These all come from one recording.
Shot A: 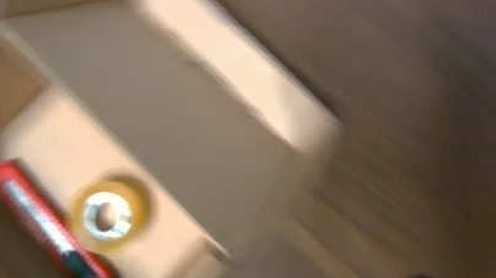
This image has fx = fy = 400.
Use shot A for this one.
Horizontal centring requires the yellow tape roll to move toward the right.
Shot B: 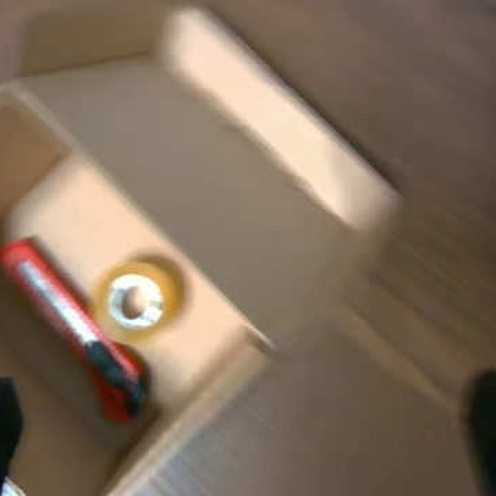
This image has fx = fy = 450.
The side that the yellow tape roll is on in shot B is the left.
